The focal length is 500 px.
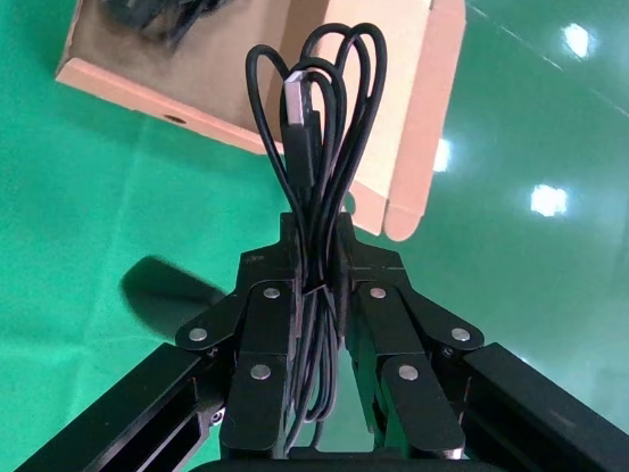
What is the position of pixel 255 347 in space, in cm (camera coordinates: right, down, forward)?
(-1.1, 2.1, 9.5)

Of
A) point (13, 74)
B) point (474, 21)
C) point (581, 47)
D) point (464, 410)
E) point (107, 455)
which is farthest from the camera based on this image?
point (581, 47)

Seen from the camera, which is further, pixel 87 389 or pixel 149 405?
pixel 87 389

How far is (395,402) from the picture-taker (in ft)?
0.270

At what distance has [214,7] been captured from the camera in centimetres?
38.5

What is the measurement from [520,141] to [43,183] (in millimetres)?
568

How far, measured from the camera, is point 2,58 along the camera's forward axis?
32.0 cm

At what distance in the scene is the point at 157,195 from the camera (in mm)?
388

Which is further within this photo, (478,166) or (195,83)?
(478,166)

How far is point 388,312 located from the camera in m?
0.107

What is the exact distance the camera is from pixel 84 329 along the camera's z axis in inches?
14.30

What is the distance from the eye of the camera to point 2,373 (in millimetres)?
333

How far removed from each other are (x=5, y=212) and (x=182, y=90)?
0.159m

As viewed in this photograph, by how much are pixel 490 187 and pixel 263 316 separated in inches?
22.83

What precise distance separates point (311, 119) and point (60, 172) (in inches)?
10.77

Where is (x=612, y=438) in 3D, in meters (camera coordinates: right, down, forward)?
(0.046, 0.031, 0.078)

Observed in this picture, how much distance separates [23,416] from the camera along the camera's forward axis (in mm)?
343

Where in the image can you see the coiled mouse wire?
(314, 97)
